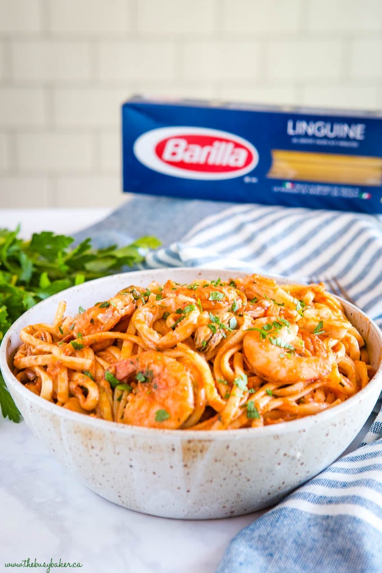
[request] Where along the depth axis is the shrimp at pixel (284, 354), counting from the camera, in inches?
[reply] Roughly 19.3 in from the viewpoint.
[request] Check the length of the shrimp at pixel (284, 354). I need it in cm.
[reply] That's around 5.0 cm.
